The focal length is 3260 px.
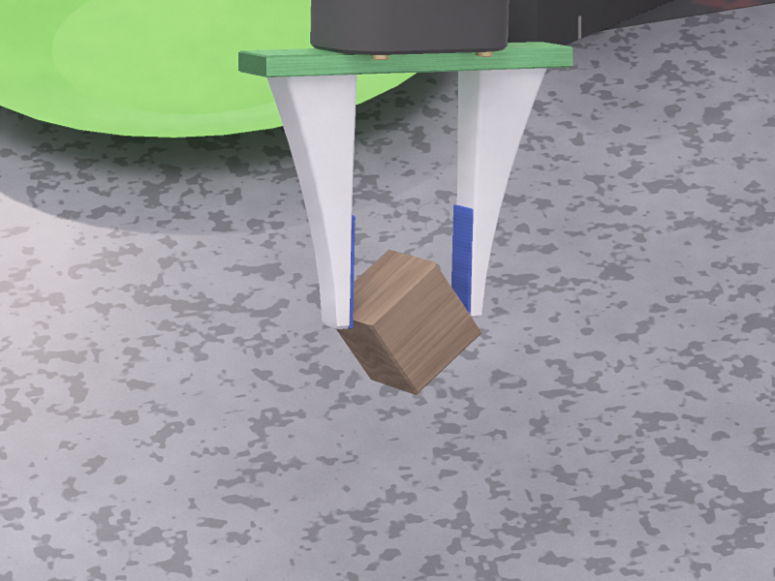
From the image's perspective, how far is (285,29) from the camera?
1358 mm

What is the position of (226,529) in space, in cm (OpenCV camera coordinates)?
(-5.3, 7.9, 107.5)

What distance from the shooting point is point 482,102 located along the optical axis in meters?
0.93

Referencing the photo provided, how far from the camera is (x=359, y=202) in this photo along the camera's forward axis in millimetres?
1248

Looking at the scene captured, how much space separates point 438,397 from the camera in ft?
3.73

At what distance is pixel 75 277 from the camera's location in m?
1.21

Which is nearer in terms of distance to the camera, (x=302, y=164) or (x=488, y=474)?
(x=302, y=164)

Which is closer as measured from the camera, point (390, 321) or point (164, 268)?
point (390, 321)

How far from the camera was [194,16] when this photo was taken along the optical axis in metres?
1.37

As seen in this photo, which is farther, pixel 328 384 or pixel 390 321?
pixel 328 384

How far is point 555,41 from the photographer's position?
1.34 metres

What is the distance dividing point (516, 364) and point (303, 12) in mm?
274

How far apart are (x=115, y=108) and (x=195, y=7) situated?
0.305 feet

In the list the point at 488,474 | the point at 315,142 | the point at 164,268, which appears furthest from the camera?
the point at 164,268

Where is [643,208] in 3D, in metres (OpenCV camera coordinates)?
(0.097, -0.031, 1.237)

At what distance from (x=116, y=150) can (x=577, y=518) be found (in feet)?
0.99

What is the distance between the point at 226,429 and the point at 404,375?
21.6 cm

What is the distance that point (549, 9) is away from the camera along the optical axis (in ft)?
4.37

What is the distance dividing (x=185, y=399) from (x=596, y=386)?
0.471ft

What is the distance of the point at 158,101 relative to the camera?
1310 millimetres

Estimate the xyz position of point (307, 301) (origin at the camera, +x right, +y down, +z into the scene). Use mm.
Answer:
(-29, 4, 1190)

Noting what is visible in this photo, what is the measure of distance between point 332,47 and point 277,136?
394 mm

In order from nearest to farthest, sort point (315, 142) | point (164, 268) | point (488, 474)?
point (315, 142), point (488, 474), point (164, 268)
